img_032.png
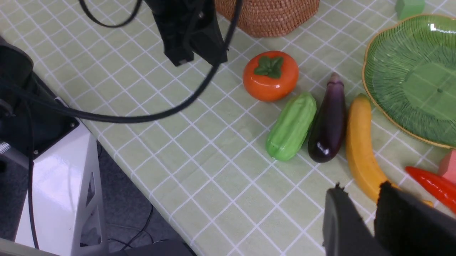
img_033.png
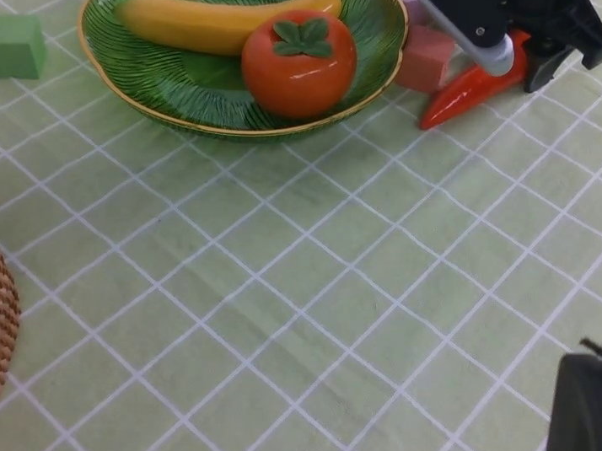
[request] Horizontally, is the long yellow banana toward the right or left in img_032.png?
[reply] right
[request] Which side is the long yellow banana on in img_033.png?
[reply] left
